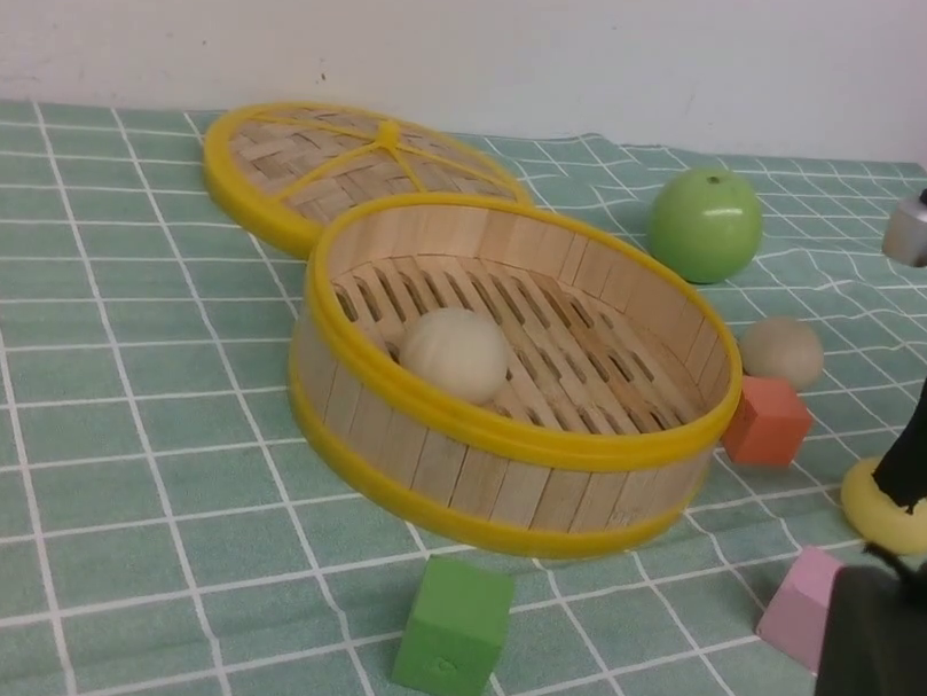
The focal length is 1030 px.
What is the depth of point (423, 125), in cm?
82.2
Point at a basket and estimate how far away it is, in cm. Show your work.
Pixel: (554, 474)
Opposite edges: (304, 313), (716, 443)
Apparent size = sqrt((716 - 304)^2 + (443 - 313)^2) = 432 px
Actual size ≈ 19.4 cm
Distance = focal length * actual size / apparent size = 1030 * 19.4 / 432 = 46.3 cm
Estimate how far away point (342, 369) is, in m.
0.439
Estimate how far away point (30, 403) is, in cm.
44.1
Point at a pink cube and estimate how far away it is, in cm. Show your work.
Pixel: (793, 623)
Opposite edges: (786, 653), (810, 547)
Apparent size = sqrt((810 - 786)^2 + (653 - 547)^2) = 109 px
Actual size ≈ 4.6 cm
Distance = focal length * actual size / apparent size = 1030 * 4.6 / 109 = 43.5 cm
